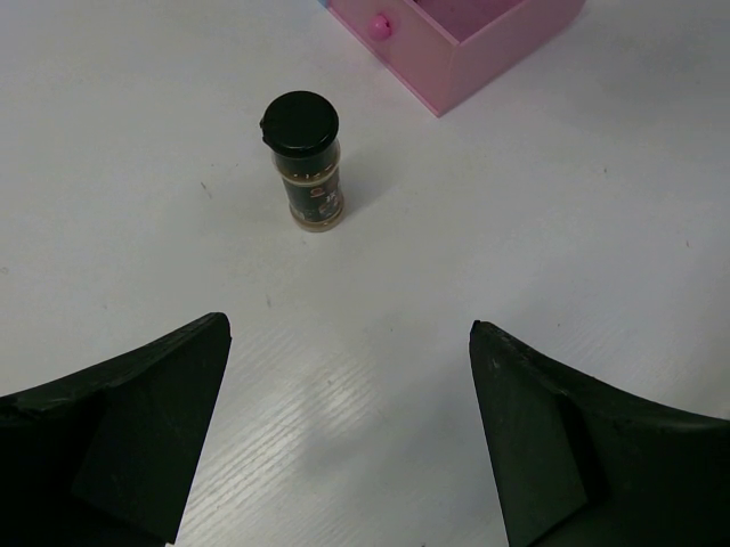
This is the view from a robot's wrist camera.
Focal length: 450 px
Q: how about the pink tray near (456, 47), is it farther than 10 cm from the camera
(Y/N)
A: Y.
Q: how about the short black-capped jar near (305, 171), is it farther than 10 cm from the camera
(Y/N)
A: Y.
Q: how about pixel (602, 67), is it farther than 70 cm from the camera
(Y/N)
A: N.
Q: how about pixel (178, 163), is it farther than 20 cm from the camera
(Y/N)
A: Y.
Q: how about pixel (561, 79), is it farther than 20 cm from the camera
(Y/N)
A: Y.
Q: how about pixel (496, 111), is it farther than 16 cm from the camera
(Y/N)
A: Y.
